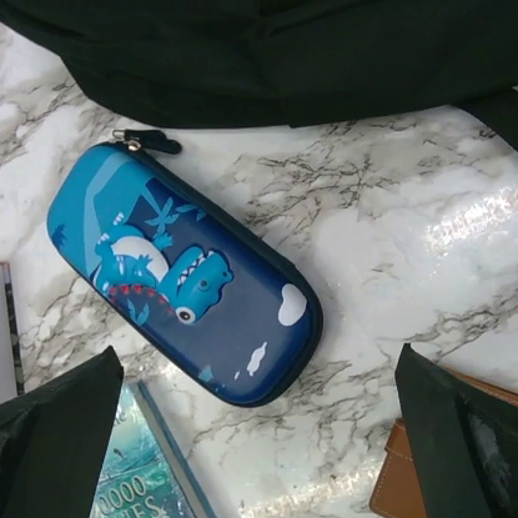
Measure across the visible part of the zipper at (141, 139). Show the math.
True span: about 5.1 cm
Endpoints: (112, 137), (180, 143)
Apparent span = sqrt((180 - 112)^2 + (143 - 137)^2) = 68 px
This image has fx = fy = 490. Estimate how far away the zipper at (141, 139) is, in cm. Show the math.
Distance from the camera = focal length * true span / apparent span = 490 * 5.1 / 68 = 36.8 cm
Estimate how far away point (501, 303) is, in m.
0.298
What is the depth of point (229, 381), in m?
0.317
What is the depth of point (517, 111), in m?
0.276
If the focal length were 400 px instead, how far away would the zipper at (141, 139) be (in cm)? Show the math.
Distance from the camera = focal length * true span / apparent span = 400 * 5.1 / 68 = 30.0 cm
